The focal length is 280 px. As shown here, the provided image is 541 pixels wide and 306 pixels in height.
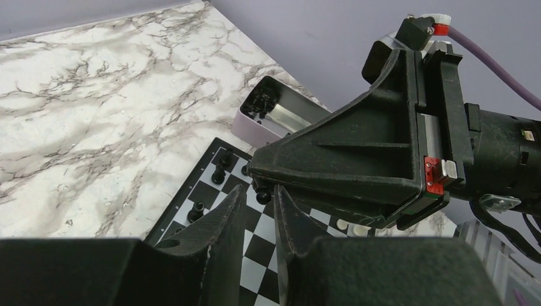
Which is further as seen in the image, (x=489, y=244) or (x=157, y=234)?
(x=489, y=244)

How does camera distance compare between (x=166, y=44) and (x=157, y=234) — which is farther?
(x=166, y=44)

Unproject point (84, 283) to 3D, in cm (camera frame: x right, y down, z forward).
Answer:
(-2.1, 1.4, 3.1)

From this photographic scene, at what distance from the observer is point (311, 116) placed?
0.510 metres

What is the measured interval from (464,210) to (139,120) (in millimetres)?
610

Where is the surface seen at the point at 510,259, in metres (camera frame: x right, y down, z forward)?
(0.450, 0.197, 0.520)

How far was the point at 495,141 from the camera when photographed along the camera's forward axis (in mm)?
146

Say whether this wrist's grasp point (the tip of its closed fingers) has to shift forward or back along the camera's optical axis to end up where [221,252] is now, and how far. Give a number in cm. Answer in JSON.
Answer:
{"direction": "back", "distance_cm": 7.5}

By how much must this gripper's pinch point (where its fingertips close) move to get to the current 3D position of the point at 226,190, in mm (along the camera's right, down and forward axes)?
(-55, 27, 225)

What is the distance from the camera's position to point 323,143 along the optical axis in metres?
0.150

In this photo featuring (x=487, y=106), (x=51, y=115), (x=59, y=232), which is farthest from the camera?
(x=487, y=106)

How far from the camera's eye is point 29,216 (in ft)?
0.964

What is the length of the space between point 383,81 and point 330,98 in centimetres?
44.6

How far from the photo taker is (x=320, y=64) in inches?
22.58

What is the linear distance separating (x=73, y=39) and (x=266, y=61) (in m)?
0.339

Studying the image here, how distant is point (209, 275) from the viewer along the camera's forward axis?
6.1 cm

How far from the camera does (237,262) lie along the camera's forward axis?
10.7cm

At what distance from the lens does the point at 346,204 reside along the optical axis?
6.18 inches

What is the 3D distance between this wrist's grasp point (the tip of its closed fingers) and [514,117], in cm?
15.3

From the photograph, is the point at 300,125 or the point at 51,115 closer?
the point at 51,115

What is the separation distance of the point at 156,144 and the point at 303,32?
36.8 cm

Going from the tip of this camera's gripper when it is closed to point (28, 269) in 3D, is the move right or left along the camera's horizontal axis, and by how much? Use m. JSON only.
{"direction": "left", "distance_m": 0.021}

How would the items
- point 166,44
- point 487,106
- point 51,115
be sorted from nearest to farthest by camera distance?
point 51,115, point 487,106, point 166,44

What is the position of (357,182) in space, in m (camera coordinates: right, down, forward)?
(0.041, 0.013, 0.133)

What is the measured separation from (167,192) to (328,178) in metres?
0.280

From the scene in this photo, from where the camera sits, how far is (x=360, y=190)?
13.8cm

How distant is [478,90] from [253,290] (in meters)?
0.444
